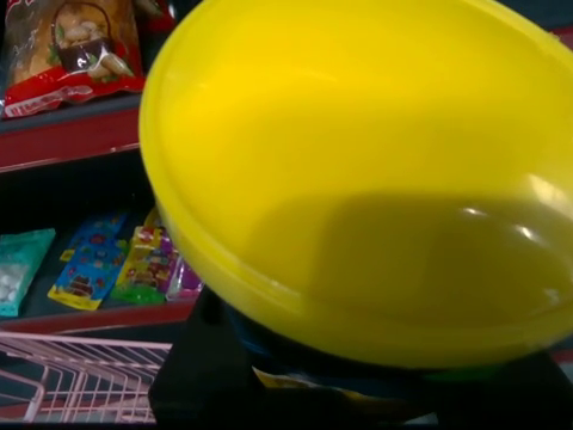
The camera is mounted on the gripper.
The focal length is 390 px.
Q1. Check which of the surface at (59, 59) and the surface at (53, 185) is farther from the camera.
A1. The surface at (53, 185).

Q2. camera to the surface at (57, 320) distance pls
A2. Roughly 767 millimeters.

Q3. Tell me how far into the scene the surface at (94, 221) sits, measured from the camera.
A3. Roughly 873 millimeters.

